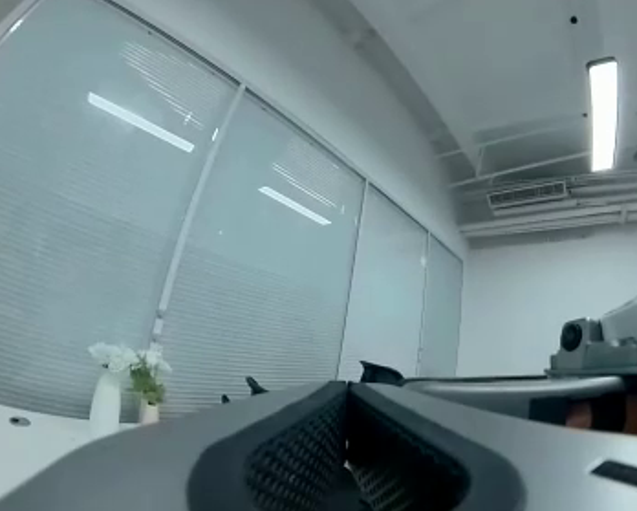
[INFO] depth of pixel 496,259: 3.4 m
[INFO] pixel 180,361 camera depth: 1.1 m
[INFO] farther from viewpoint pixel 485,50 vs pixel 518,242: pixel 518,242
